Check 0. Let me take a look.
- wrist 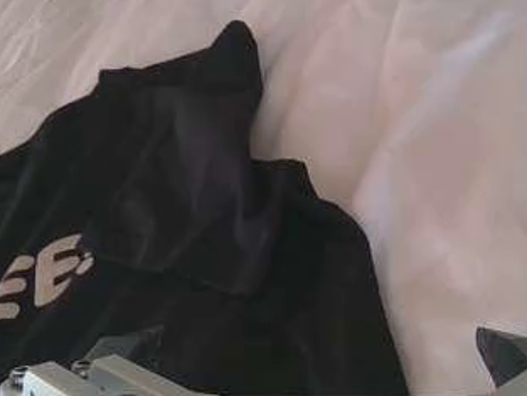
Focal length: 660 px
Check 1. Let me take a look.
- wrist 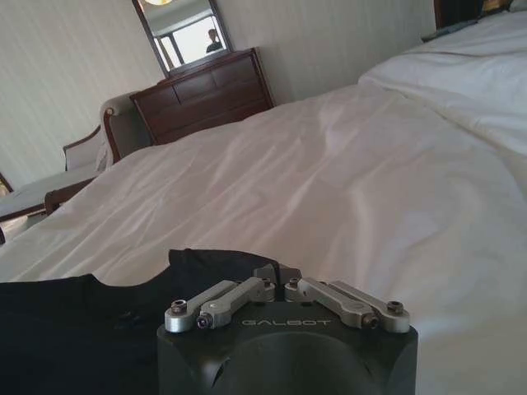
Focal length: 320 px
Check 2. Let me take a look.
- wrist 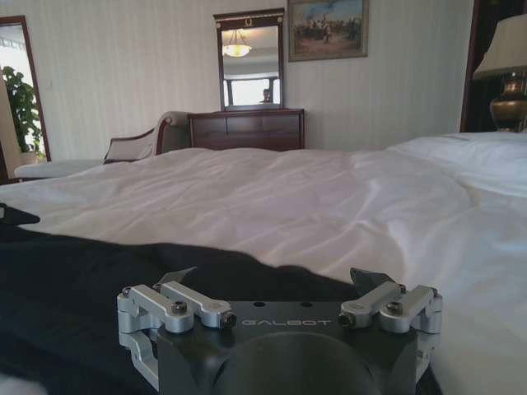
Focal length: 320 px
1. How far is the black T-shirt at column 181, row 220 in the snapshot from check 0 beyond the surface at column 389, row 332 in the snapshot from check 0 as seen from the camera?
About 12.6 cm
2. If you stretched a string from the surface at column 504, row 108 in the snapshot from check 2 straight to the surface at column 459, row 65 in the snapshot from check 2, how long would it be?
About 142.1 cm
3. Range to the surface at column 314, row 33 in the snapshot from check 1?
About 295.0 cm
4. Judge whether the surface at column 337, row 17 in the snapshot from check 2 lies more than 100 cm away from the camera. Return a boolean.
True
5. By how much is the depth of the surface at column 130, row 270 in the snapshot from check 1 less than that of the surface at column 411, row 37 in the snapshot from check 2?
269.7 cm
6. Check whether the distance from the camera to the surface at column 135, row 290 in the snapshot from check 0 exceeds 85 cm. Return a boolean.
False
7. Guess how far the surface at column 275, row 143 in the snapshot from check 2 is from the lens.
About 315.8 cm
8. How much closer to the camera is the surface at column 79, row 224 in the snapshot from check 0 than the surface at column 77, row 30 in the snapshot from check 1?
255.8 cm
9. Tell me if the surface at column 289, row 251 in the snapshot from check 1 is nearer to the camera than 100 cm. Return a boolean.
True
